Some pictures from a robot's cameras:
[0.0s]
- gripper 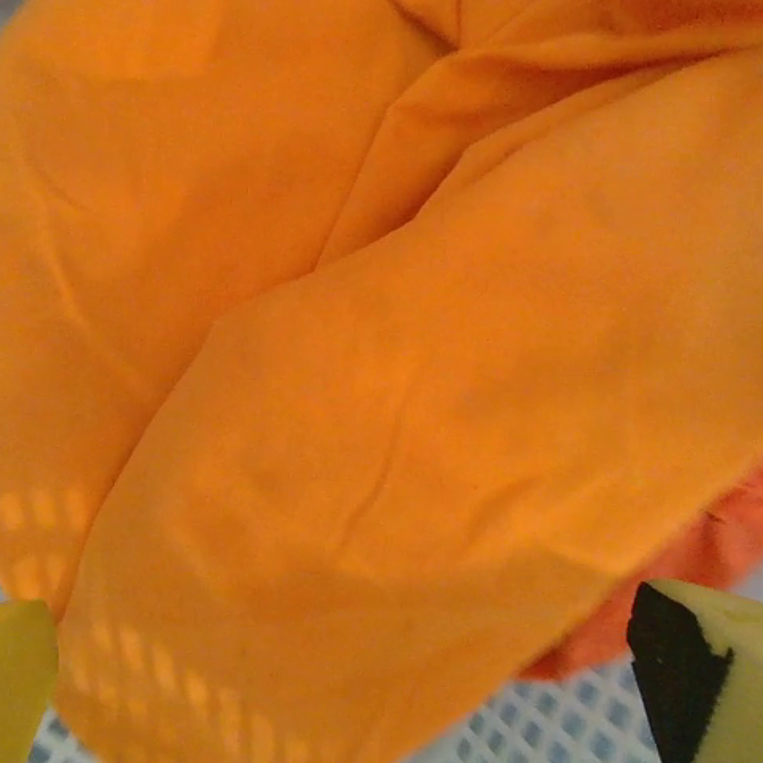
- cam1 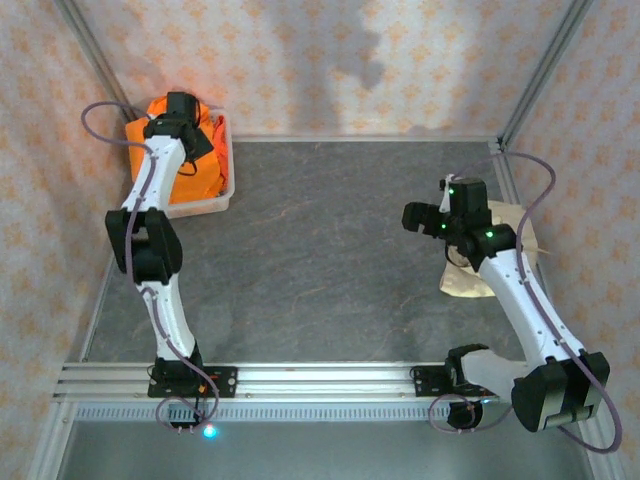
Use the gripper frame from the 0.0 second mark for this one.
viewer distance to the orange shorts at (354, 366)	15 cm
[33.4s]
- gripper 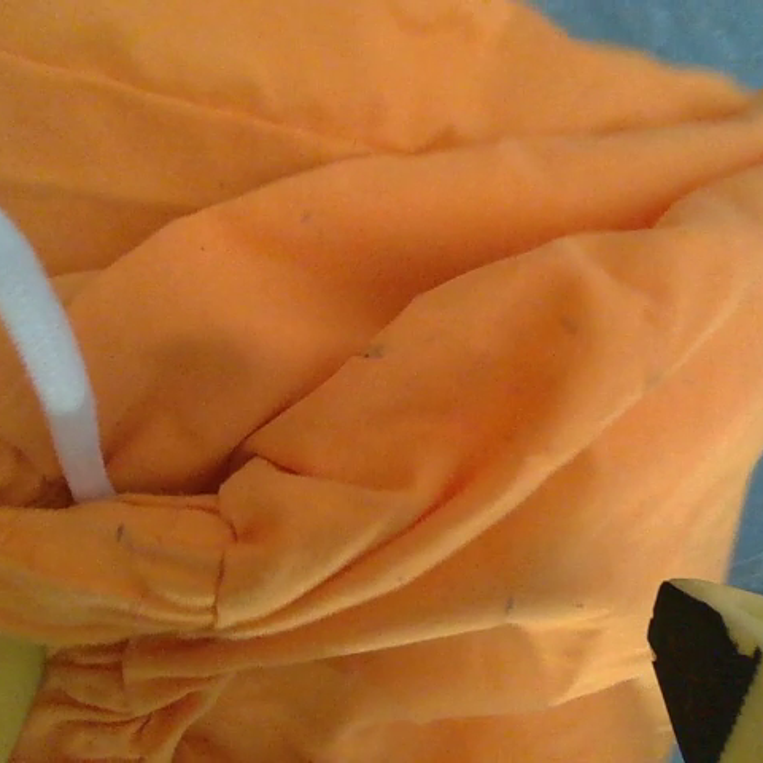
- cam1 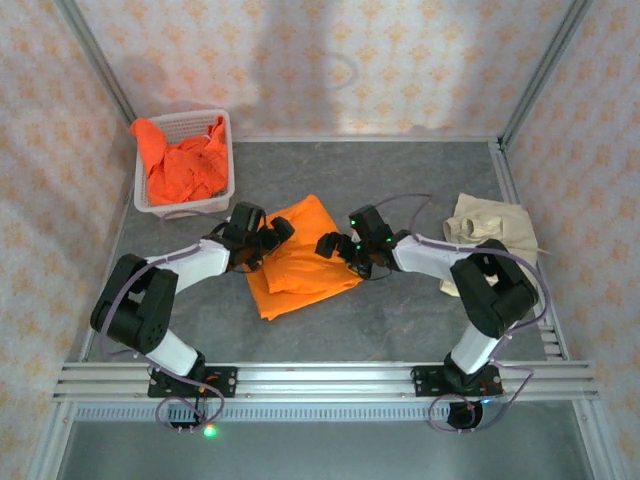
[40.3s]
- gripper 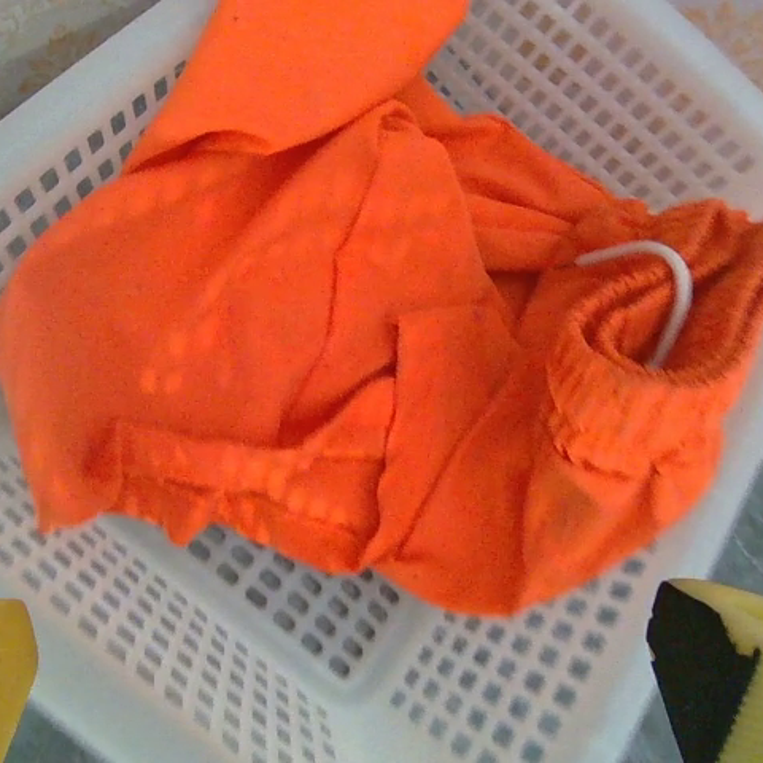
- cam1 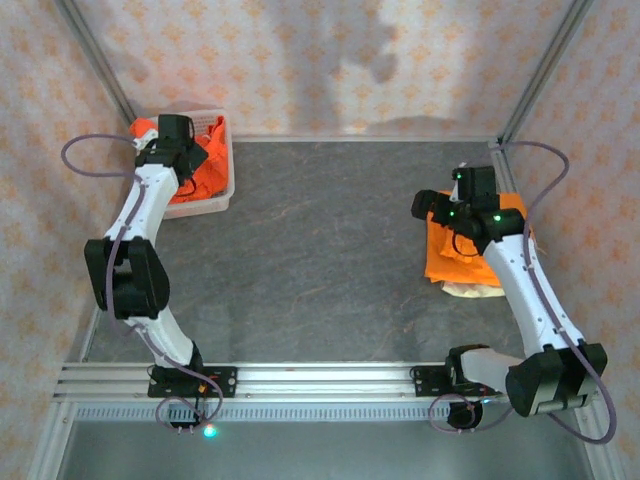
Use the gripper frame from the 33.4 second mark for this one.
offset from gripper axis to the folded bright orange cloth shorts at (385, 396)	right by 1 cm / up by 2 cm
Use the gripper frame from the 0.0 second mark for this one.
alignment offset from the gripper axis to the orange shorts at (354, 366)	right by 0 cm / up by 1 cm
